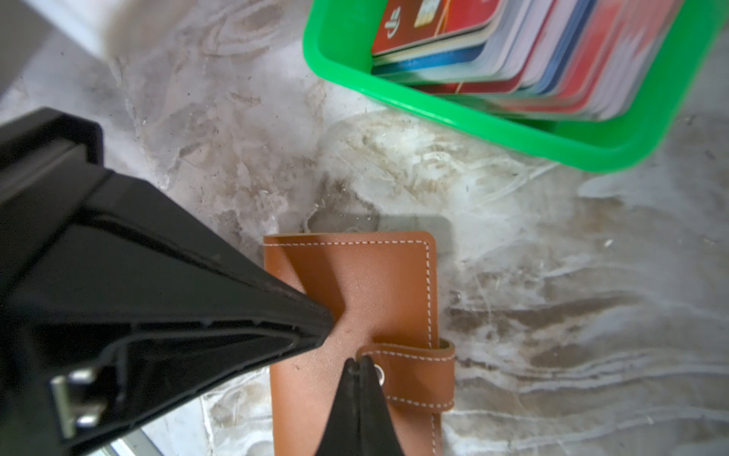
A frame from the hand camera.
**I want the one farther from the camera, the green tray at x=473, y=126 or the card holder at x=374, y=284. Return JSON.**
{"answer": "card holder"}

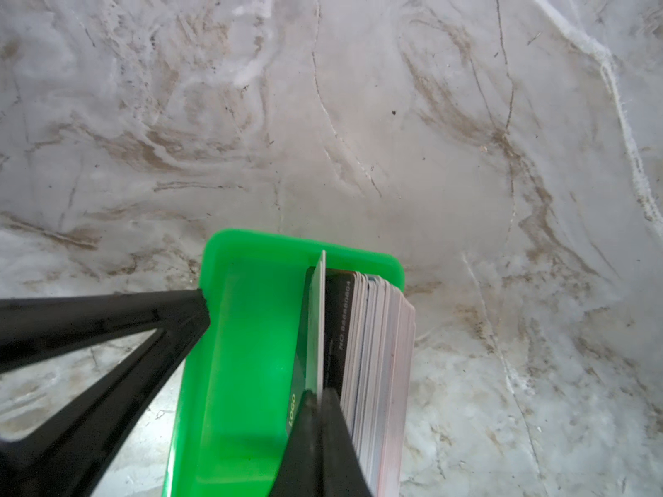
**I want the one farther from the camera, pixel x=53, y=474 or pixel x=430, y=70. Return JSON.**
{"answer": "pixel x=430, y=70"}

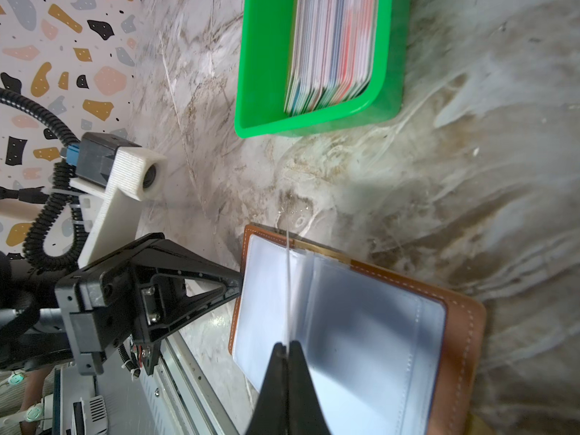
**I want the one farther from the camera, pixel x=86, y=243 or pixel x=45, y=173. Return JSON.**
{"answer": "pixel x=45, y=173"}

